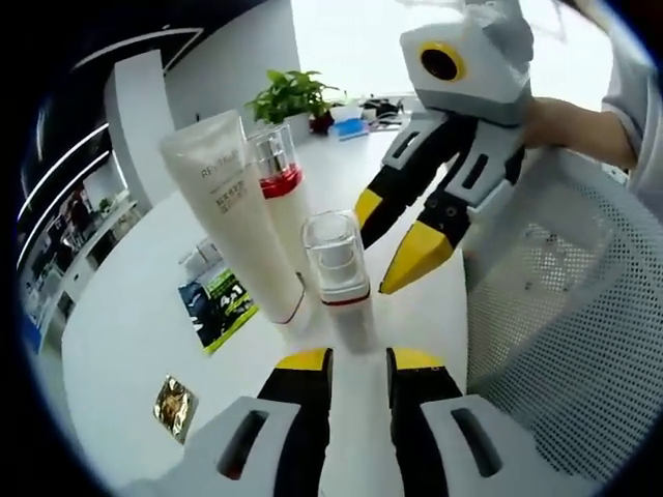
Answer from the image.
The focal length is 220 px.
Prompt: In normalised coordinates running from -1 at the left edge to +1 at the right edge, is the white tube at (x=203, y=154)'s horizontal coordinate positive or negative?
A: positive
B: negative
Response: B

Prompt: To move the white tube closer to the middle of the picture, which way would it have to go, right or left?
A: left
B: right
Response: B

Prompt: In a re-render with exponential distance fog, which would show stronger contrast, the white tube or the potted plant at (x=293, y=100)?
A: the white tube
B: the potted plant
Response: A

